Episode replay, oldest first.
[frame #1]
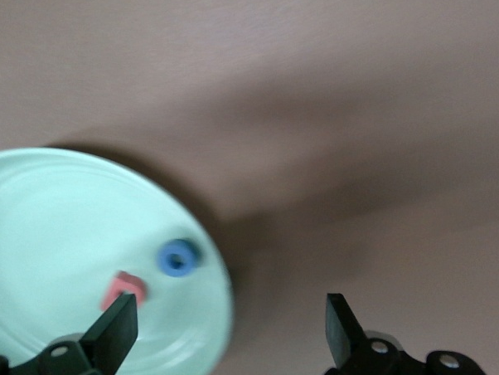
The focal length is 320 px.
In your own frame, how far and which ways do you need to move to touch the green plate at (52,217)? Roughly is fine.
12 cm left, then 3 cm up, then 4 cm forward
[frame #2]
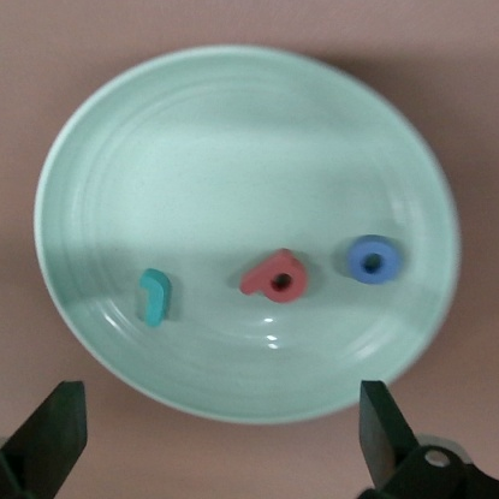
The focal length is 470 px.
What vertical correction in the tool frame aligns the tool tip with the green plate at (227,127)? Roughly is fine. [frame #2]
10 cm up
